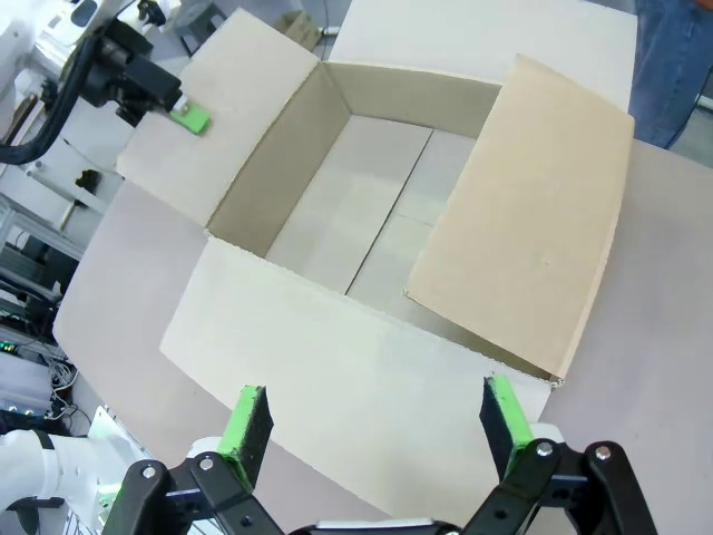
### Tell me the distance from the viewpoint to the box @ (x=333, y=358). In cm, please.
29.4 cm.

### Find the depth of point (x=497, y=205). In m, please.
0.259 m.

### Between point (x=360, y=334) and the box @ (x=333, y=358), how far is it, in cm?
2.7 cm.

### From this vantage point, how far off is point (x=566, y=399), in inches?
11.7 in.

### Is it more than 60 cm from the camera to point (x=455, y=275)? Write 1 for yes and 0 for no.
0

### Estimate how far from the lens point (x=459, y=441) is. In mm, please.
236 mm.

